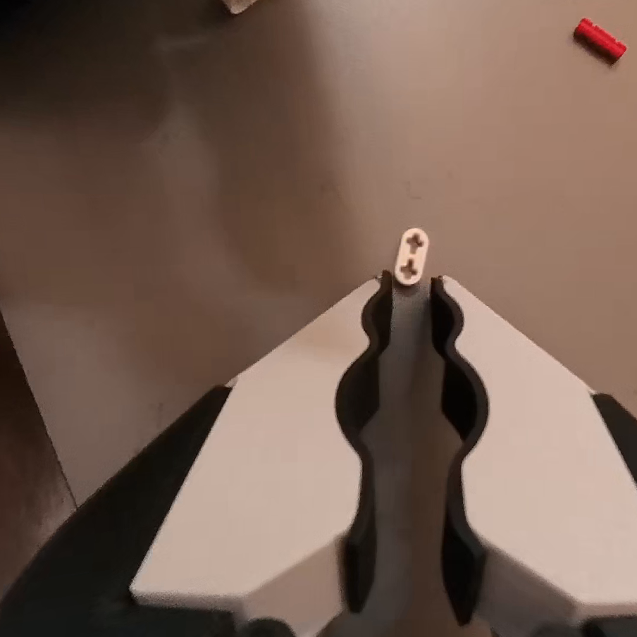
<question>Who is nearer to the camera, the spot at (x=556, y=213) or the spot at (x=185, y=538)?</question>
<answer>the spot at (x=185, y=538)</answer>
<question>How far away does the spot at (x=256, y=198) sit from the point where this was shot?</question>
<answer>approx. 160 millimetres</answer>
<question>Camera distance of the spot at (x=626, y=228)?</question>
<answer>approx. 154 millimetres</answer>
